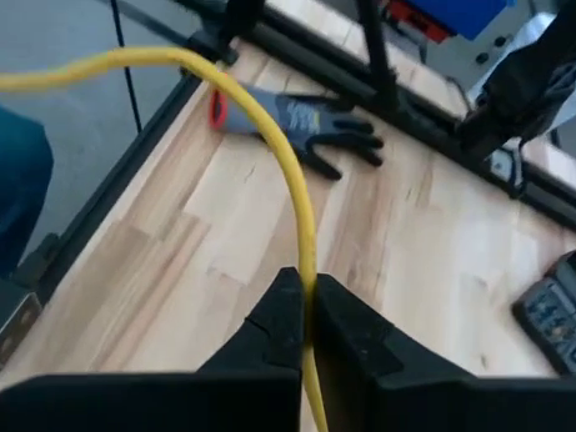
**Question:** The grey knit glove @ (324, 122) is less than 40 centimeters from camera, true?
**Answer:** No.

**Question:** The surface at (571, 136) is less than 600 centimeters from camera, true?
**Answer:** Yes.

**Question:** The surface at (531, 226) is less than 40 centimeters from camera, true?
**Answer:** No.

